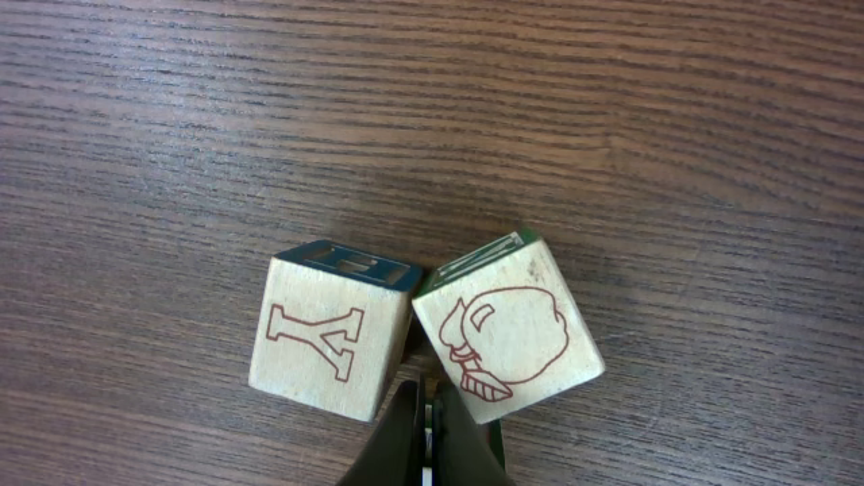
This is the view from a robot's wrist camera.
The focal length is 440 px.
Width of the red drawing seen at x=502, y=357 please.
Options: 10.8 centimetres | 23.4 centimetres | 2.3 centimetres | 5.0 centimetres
2.3 centimetres
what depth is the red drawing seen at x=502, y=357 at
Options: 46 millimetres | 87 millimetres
87 millimetres
